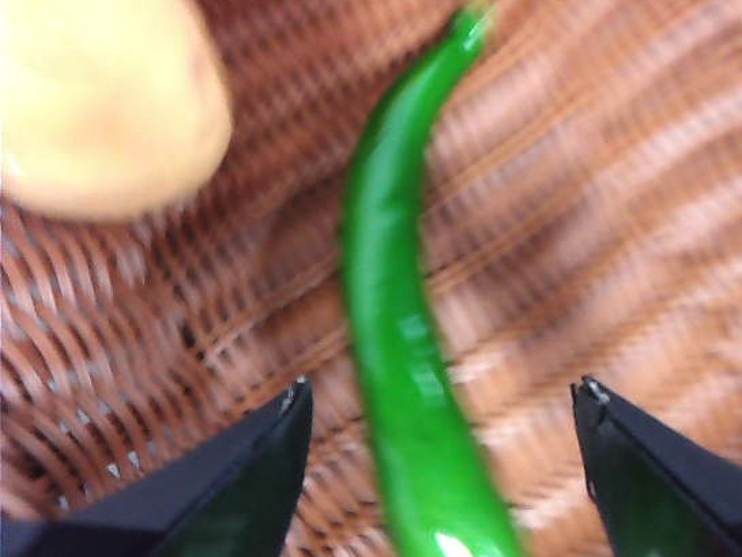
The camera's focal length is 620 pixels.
<question>Going 3 cm along the direction the fingers point: short of the wicker basket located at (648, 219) still? Return a boolean.</question>
<answer>True</answer>
<question>Which way should you move, and how far in each direction, so you point directly at the wicker basket?</question>
<answer>Right by 6.0 cm and up by 2.2 cm</answer>
<question>How long is a straight line from the fingertips to the potato?</question>
<answer>9.4 cm</answer>
<question>From where this photo was taken, how far away is the pepper located at (449, 519)?</question>
<answer>14.6 cm</answer>
<question>Which way, and how far, should the hand shift sideways to be centered on the pepper located at (449, 519)?</question>
<answer>Right by 0.1 cm</answer>
<question>Tell me whether the pepper located at (449, 519) is above or below the gripper axis in the wrist view, and how far.</question>
<answer>Down by 3.3 cm</answer>
